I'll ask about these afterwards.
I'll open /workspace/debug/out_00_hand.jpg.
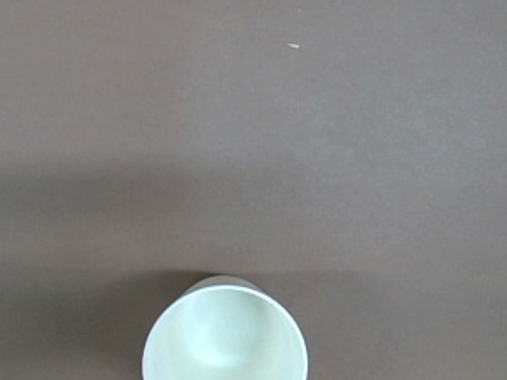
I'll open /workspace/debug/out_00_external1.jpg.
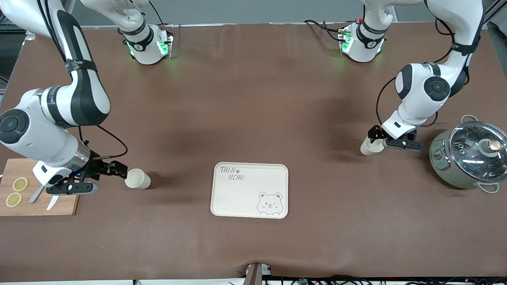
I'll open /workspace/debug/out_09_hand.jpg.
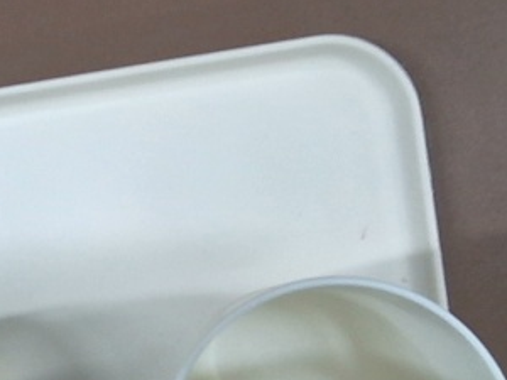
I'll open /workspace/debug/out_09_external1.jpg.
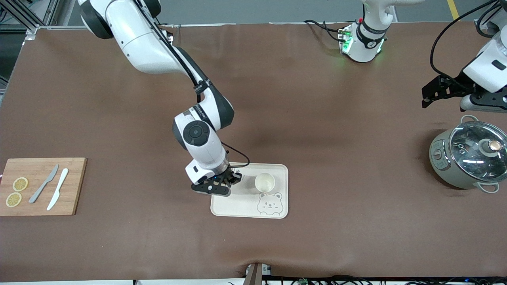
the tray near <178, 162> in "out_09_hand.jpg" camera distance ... 0.260m
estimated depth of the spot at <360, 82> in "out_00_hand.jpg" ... 0.378m
